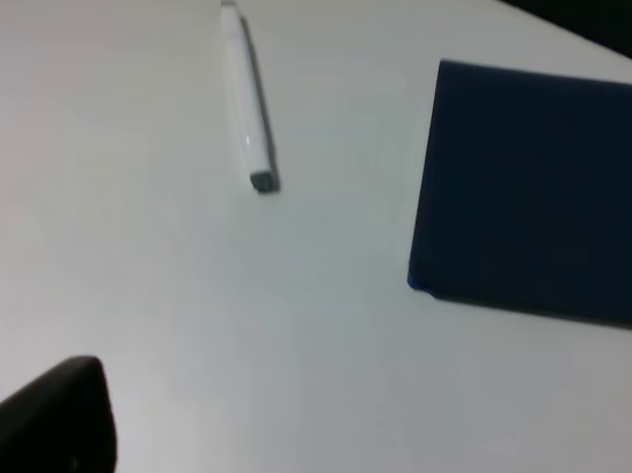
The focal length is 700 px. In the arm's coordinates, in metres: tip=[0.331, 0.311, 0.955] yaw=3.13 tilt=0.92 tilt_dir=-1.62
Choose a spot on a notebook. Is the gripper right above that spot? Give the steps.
Notebook: pixel (576, 201)
Spot straight below the gripper: below the image
Offset right in the image ≈ 0.123 m
Offset up in the image ≈ 0.175 m
Image right, in the arm's axes = (cos(yaw), sin(yaw)) = (cos(3.13), sin(3.13)) = (-1.000, 0.012)
Image up, in the arm's axes = (-sin(yaw), cos(yaw)) = (-0.012, -1.000)
Move = offset right × image right + offset up × image up = 0.123 × (-1.000, 0.012) + 0.175 × (-0.012, -1.000) = (-0.125, -0.174) m
Goal = tip + move = (0.331, 0.311) + (-0.125, -0.174) = (0.206, 0.137) m
Length of the move = √((-0.125)² + (-0.174)²) = 0.214 m
Lined up (within 0.02 m)? 0.214 ≥ 0.02, so no
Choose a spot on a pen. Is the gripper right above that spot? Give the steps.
Pen: pixel (248, 98)
Spot straight below the gripper: below the image
Offset right in the image ≈ -0.069 m
Offset up in the image ≈ 0.246 m
Image right, in the arm's axes = (cos(yaw), sin(yaw)) = (cos(3.13), sin(3.13)) = (-1.000, 0.012)
Image up, in the arm's axes = (-sin(yaw), cos(yaw)) = (-0.012, -1.000)
Move = offset right × image right + offset up × image up = -0.069 × (-1.000, 0.012) + 0.246 × (-0.012, -1.000) = (0.066, -0.247) m
Goal = tip + move = (0.331, 0.311) + (0.066, -0.247) = (0.397, 0.064) m
Length of the move = √(0.066² + (-0.247)²) = 0.256 m
Lined up (within 0.02 m)? 0.256 ≥ 0.02, so no
